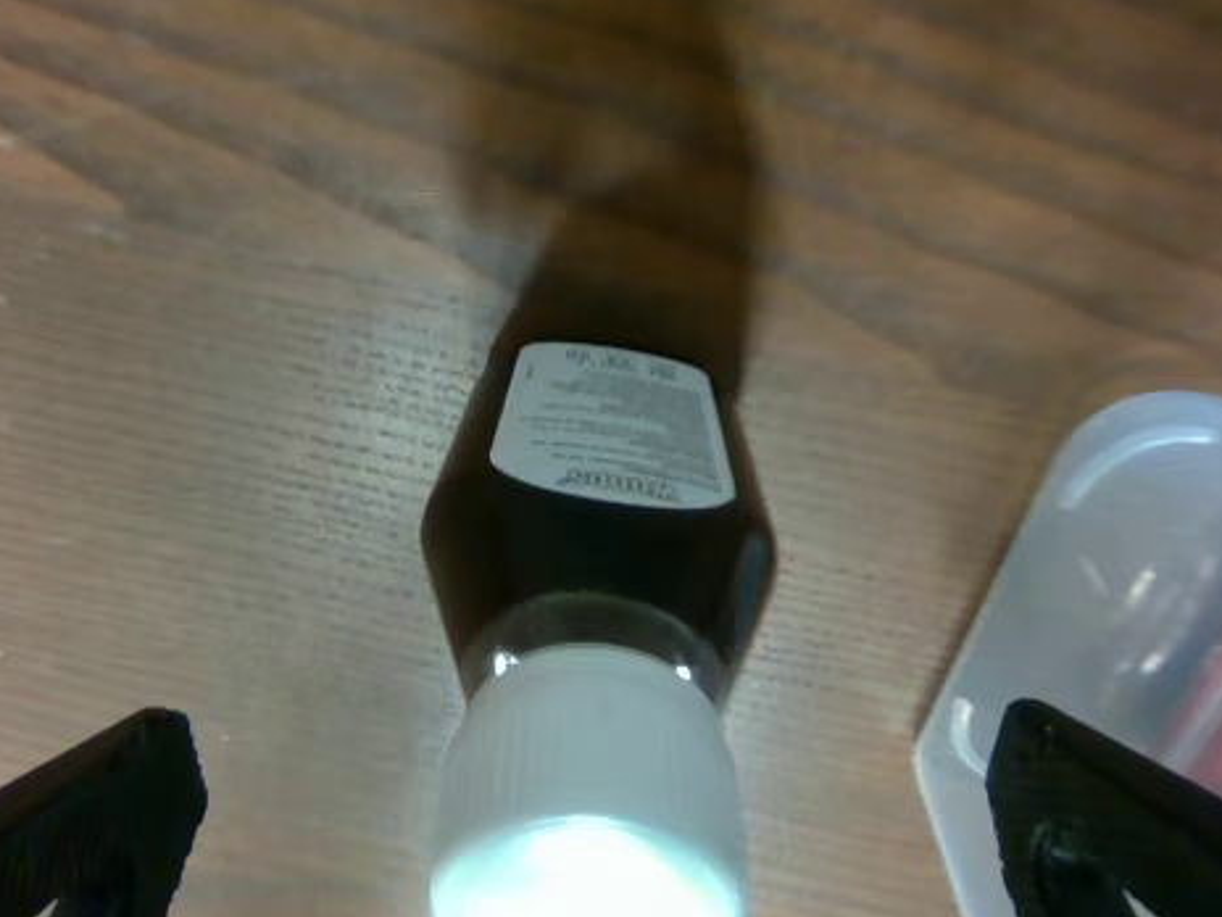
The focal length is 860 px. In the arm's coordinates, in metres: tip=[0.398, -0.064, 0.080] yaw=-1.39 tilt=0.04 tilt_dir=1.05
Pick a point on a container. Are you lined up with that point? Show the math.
Container: pixel (1194, 615)
Spot straight below the gripper: (582, 430)
Error right in the picture ≈ 0.137 m
Error up in the picture ≈ -0.041 m
Picture right, in the arm's axes = (cos(yaw), sin(yaw)) = (cos(-1.39), sin(-1.39)) = (0.180, -0.984)
Picture up, in the arm's axes = (-sin(yaw), cos(yaw)) = (0.984, 0.180)
Move = error right × picture right + error up × picture up = 0.137 × (0.180, -0.984) + (-0.041) × (0.984, 0.180) = (-0.016, -0.142) m
Goal = tip + move = (0.398, -0.064) + (-0.016, -0.142) = (0.382, -0.206) m
Length of the move = √((-0.016)² + (-0.142)²) = 0.143 m
Lined up (within 0.02 m)? 0.143 ≥ 0.02, so no
